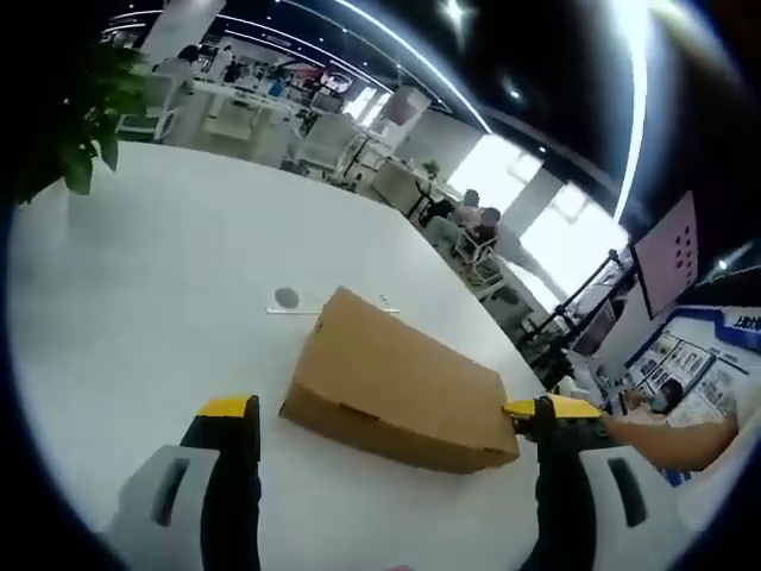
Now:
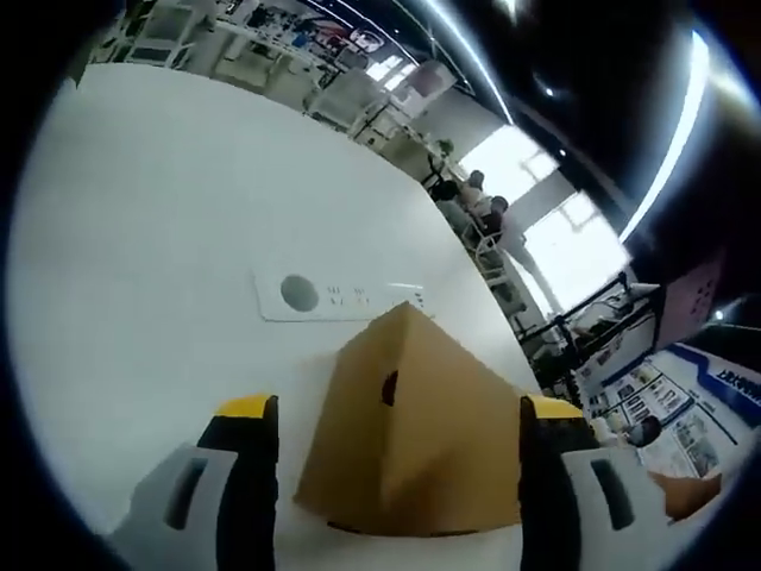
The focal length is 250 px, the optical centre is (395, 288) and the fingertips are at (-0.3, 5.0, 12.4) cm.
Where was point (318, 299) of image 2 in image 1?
[299, 301]
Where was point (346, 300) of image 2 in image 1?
[322, 301]
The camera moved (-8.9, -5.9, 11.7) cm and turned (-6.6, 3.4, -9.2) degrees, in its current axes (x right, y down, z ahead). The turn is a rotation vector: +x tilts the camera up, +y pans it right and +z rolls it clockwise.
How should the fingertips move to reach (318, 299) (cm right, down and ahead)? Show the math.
Match in image 1: (299, 301)
Lens distortion: small
With the camera's turn undone = (299, 301) rotated by (6.6, -3.4, 9.2) degrees = (283, 255)
Shift in y = 255 - 299 = -44 px
Pixels from centre = 255 - 288 = -33 px
Depth = (focal length × move down - pixels from centre × move ahead) / shift = (250 × (-5.9) - (-33) × 11.7) / (-44) = (-1475 - (-386.1)) / (-44) = -1088.9 / (-44) = 24.7 cm
Right of the camera ≈ -7.9 cm
Down from the camera ≈ 1.1 cm
Offset = (right, down, depth) - fingertips = (-7.9, 1.1, 24.7) - (-0.3, 5.0, 12.4) = (-7.6, -3.9, 12.3) cm
Between the fingers? no
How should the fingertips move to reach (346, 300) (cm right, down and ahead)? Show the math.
Match in image 1: (322, 301)
Lens distortion: small
With the camera's turn undone = (322, 301) rotated by (6.6, -3.4, 9.2) degrees = (307, 259)
Shift in y = 259 - 300 = -41 px
Pixels from centre = 259 - 288 = -29 px
Depth = (focal length × move down - pixels from centre × move ahead) / shift = (250 × (-5.9) - (-29) × 11.7) / (-41) = (-1475 - (-339.3)) / (-41) = -1135.7 / (-41) = 27.7 cm
Right of the camera = (x - centre x) × depth / focal length = (346 - 395) × 27.7 / 250 = -5.4 cm
Down from the camera = (y - centre y) × depth / focal length = (300 - 288) × 27.7 / 250 = 1.3 cm
Offset = (right, down, depth) - fingertips = (-5.4, 1.3, 27.7) - (-0.3, 5.0, 12.4) = (-5.1, -3.7, 15.3) cm
Between the fingers? no
